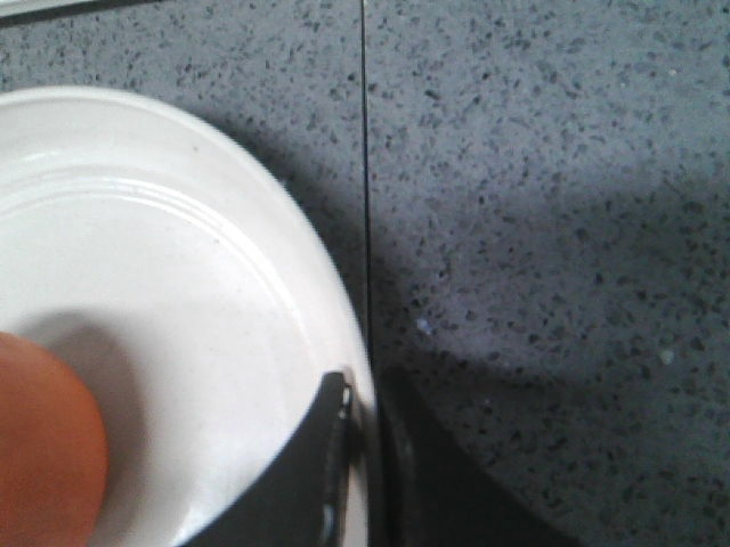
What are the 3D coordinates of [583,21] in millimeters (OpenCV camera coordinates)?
(56, -63, 146)

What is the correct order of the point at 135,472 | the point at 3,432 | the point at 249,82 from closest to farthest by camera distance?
the point at 3,432 < the point at 135,472 < the point at 249,82

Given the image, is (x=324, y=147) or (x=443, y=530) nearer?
(x=443, y=530)

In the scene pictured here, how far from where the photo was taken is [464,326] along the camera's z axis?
0.439 ft

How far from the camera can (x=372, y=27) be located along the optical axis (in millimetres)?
162

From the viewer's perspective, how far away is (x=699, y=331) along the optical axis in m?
0.12

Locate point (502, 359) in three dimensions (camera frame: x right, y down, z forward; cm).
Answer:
(3.1, 2.3, 13.0)

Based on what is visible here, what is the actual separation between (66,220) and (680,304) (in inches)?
6.47

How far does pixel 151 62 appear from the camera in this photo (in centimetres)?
17.8

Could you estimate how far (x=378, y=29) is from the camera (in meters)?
0.16

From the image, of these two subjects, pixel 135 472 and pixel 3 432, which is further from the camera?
pixel 135 472

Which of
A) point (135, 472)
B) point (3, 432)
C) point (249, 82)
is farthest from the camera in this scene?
point (249, 82)

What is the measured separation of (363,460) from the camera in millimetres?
107

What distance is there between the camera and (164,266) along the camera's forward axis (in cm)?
15.5

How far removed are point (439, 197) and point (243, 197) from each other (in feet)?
0.17

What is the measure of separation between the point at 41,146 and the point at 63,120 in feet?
0.04

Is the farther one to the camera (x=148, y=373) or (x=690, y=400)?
(x=148, y=373)

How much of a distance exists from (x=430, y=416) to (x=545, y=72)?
0.321 ft

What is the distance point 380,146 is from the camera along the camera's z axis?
0.497 feet

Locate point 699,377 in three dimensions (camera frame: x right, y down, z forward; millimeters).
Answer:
(70, 25, 119)

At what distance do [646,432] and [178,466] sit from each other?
0.356ft

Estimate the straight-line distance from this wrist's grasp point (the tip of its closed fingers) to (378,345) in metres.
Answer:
0.02

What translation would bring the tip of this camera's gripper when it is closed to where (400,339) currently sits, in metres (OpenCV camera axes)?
(0.007, -0.013, 0.020)

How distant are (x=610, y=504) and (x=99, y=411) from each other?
0.12 metres

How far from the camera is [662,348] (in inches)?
4.82

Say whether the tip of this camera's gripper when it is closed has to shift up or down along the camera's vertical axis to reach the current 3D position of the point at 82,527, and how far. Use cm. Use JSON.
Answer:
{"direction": "down", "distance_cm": 3.0}

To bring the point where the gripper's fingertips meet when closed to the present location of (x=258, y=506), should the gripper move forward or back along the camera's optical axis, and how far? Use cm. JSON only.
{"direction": "back", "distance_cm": 4.8}
